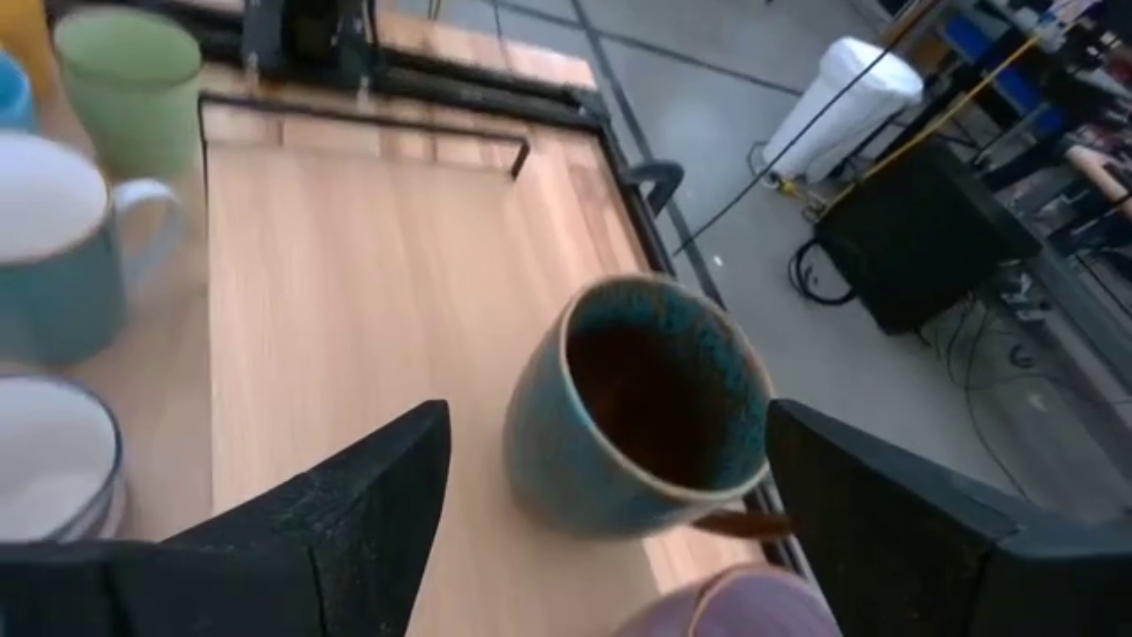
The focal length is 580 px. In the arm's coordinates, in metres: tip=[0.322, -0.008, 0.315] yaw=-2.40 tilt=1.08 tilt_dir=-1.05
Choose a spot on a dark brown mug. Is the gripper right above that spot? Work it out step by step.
Dark brown mug: at (644, 404)
Going straight down, the gripper lands at: (419, 622)
Error right in the image ~ 0.087 m
Error up in the image ~ 0.097 m
Image right, in the arm's axes = (cos(yaw), sin(yaw)) = (cos(-2.40), sin(-2.40)) = (-0.737, -0.675)
Image up, in the arm's axes = (-sin(yaw), cos(yaw)) = (0.675, -0.737)
Move = error right * image right + error up * image up = 0.087 * (-0.737, -0.675) + 0.097 * (0.675, -0.737) = (0.001, -0.130) m
New position = tip + move = (0.322, -0.008) + (0.001, -0.130) = (0.323, -0.138) m
Length of the move = sqrt(0.001**2 + (-0.130)**2) = 0.130 m
Lined up (within 0.02 m)? 0.130 >= 0.02, so no
